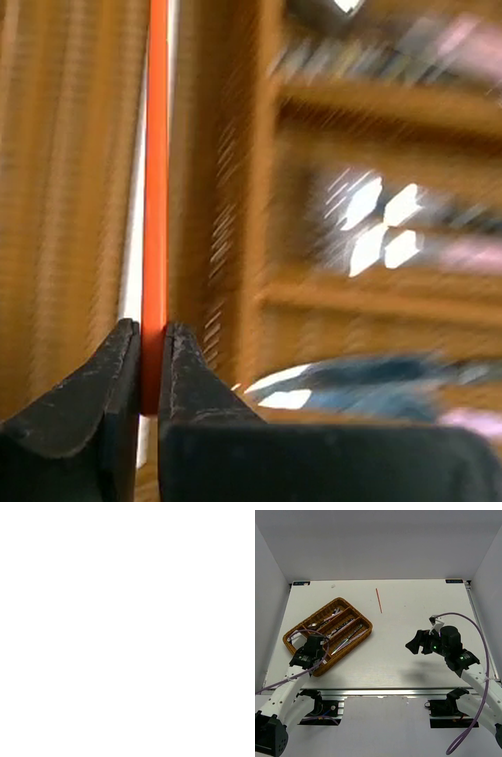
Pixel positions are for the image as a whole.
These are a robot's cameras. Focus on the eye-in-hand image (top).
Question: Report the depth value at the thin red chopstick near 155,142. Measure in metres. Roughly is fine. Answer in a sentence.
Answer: The camera is 0.14 metres from the thin red chopstick near 155,142.

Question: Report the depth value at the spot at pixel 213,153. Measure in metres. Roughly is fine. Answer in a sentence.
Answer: The camera is 0.26 metres from the spot at pixel 213,153.

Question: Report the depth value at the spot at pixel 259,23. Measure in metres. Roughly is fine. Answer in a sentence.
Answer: The camera is 0.22 metres from the spot at pixel 259,23.

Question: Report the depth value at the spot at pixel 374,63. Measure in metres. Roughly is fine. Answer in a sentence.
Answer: The camera is 0.29 metres from the spot at pixel 374,63.

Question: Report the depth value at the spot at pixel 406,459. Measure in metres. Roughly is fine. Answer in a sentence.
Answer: The camera is 0.03 metres from the spot at pixel 406,459.

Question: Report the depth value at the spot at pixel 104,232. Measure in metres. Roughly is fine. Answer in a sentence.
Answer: The camera is 0.24 metres from the spot at pixel 104,232.

